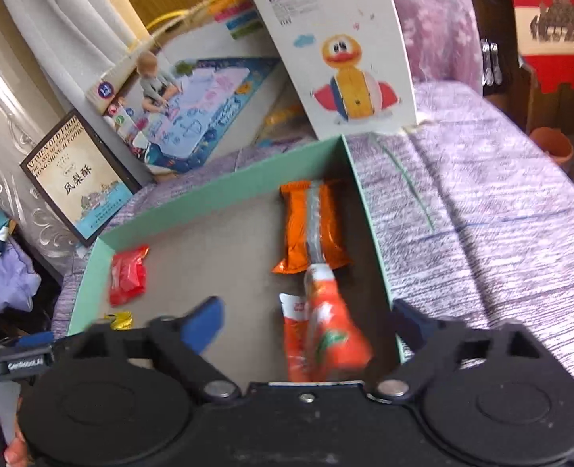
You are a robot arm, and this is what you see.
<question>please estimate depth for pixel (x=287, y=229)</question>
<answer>About 28.1 cm from the camera.</answer>
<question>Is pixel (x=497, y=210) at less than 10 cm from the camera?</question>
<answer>Nope</answer>
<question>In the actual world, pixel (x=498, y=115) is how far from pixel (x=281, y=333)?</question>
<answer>~39.7 cm</answer>
